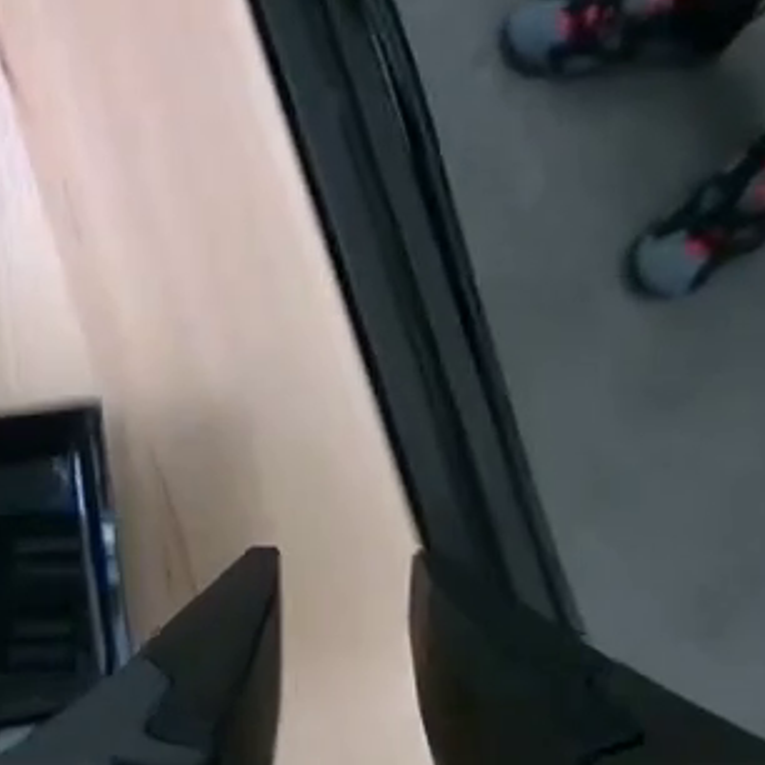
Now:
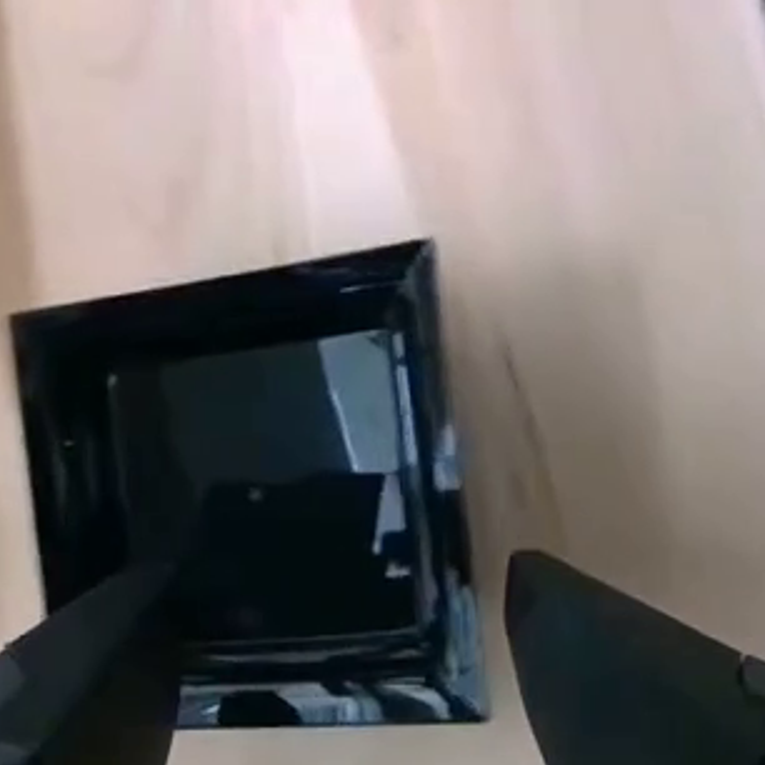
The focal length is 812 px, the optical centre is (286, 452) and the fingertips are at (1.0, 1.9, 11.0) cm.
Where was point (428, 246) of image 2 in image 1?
[98, 408]
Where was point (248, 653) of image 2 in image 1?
out of view
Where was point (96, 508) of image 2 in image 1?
out of view
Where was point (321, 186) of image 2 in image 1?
[16, 338]
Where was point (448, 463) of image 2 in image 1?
[116, 563]
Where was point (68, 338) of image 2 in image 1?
out of view
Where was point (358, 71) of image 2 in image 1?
[47, 248]
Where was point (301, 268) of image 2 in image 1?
[1, 411]
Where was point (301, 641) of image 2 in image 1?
[9, 698]
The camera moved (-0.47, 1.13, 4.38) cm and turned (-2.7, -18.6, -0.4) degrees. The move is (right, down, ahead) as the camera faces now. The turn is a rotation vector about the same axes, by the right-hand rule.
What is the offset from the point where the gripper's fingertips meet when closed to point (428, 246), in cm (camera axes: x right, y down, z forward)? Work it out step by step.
In image 1: (98, 408)
Lens distortion: small
With the camera's turn undone = (98, 408) rotated by (2.7, 18.6, 0.4) degrees = (365, 370)
Shift in y = 370 - 246 = 124 px
Pixels from centre = 370 - 452 = -82 px
Depth = (focal length * move down - pixels from centre * move ahead) / shift = (812 * 1.13 - (-82) * 4.38) / 124 = (917.56 - (-359.16)) / 124 = 1276.72 / 124 = 10.3 cm
Right of the camera = (x - centre x) * depth / focal length = (428 - 286) * 10.3 / 812 = 1.8 cm
Down from the camera = (y - centre y) * depth / focal length = (246 - 452) * 10.3 / 812 = -2.6 cm
From the fingertips = (right, down, depth) - fingertips = (1.8, -2.6, 10.3) - (1.0, 1.9, 11.0) = (0.8, -4.5, -0.7) cm
Is that point where the fingertips would close? no
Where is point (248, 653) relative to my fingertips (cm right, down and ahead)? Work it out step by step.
In image 1: out of view, so can't triangulate
Depth by eye ~ 12.3 cm
Right of the camera = (x - centre x) * depth / focal length = (248 - 286) * 12.3 / 812 = -0.6 cm
Down from the camera = (y - centre y) * depth / focal length = (653 - 452) * 12.3 / 812 = 3.0 cm
From the fingertips = (right, down, depth) - fingertips = (-0.6, 3.0, 12.3) - (1.0, 1.9, 11.0) = (-1.6, 1.1, 1.3) cm
Is that point where the fingertips would close? maybe
